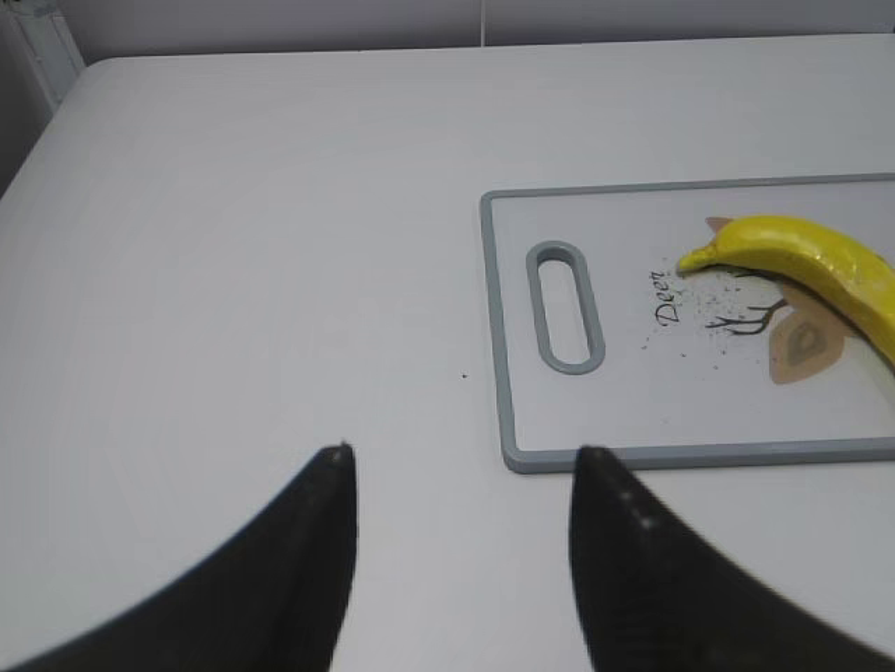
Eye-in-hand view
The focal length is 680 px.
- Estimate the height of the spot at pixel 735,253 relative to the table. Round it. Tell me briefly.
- The spot at pixel 735,253 is 2 centimeters above the table.
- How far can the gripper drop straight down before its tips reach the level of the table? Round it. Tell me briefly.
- The tool tip's height over the table is 23 centimeters.
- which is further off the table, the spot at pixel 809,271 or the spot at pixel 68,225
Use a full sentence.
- Of the spot at pixel 809,271 and the spot at pixel 68,225, the spot at pixel 809,271 is higher.
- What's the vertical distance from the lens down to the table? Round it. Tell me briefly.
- The camera is 34 centimeters above the table.
